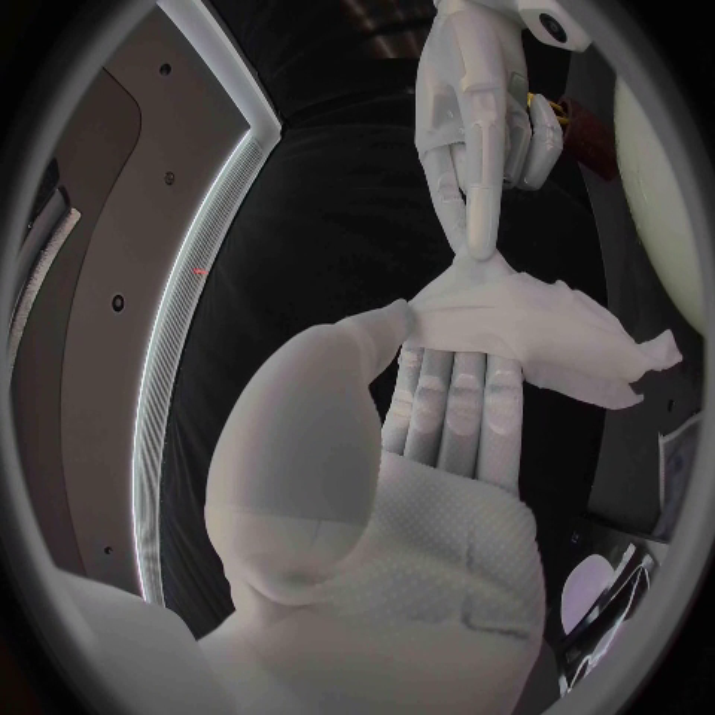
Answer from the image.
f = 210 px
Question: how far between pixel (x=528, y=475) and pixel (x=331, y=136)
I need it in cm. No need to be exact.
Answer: 148 centimetres

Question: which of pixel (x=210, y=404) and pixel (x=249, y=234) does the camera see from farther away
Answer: pixel (x=249, y=234)

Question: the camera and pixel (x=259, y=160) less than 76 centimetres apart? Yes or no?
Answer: no

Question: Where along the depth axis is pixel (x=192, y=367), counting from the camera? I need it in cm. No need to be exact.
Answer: 88 centimetres

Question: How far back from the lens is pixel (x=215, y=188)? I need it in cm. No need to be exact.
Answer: 86 centimetres

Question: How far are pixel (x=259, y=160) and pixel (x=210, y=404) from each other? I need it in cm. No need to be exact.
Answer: 127 centimetres

